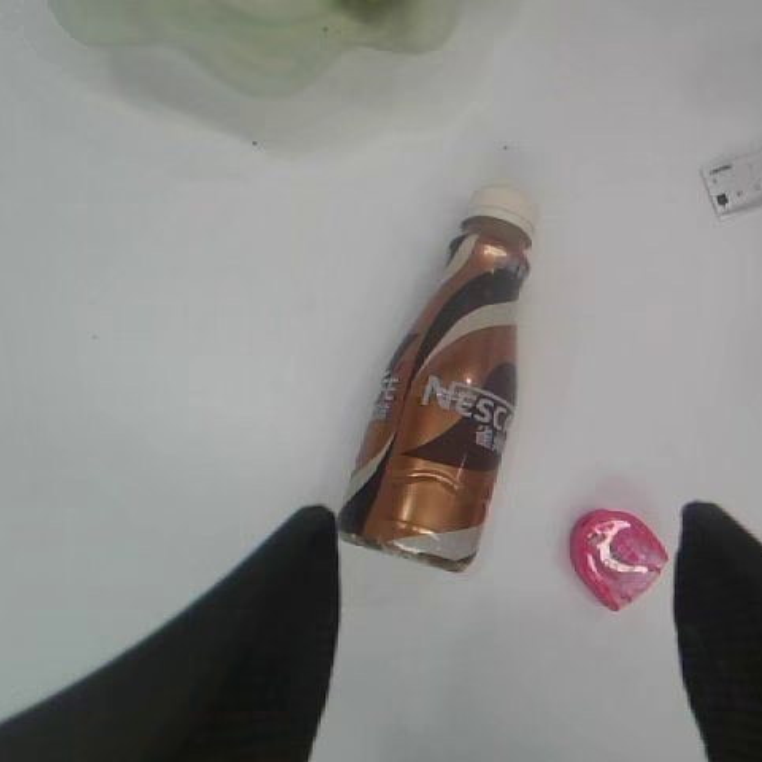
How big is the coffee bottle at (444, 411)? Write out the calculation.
True size: about 16.2 cm
Endpoints: (401, 558), (510, 188)
Size in the image = sqrt((510 - 401)^2 + (558 - 188)^2) = 386 px
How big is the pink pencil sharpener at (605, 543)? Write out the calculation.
True size: about 4.2 cm
Endpoints: (582, 517), (647, 591)
Size in the image = sqrt((647 - 582)^2 + (591 - 517)^2) = 98 px
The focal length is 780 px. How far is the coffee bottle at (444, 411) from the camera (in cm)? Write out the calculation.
Depth = focal length * true size / size in the image = 780 * 16.2 / 386 = 32.7 cm
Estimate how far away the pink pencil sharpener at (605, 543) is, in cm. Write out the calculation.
Depth = focal length * true size / size in the image = 780 * 4.2 / 98 = 33.4 cm
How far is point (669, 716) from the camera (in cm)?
35.3
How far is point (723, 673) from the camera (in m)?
0.099
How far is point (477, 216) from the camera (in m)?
0.339
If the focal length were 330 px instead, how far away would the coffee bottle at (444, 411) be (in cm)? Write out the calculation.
Depth = focal length * true size / size in the image = 330 * 16.2 / 386 = 13.8 cm
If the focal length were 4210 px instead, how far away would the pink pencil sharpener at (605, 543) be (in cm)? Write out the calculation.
Depth = focal length * true size / size in the image = 4210 * 4.2 / 98 = 180.4 cm
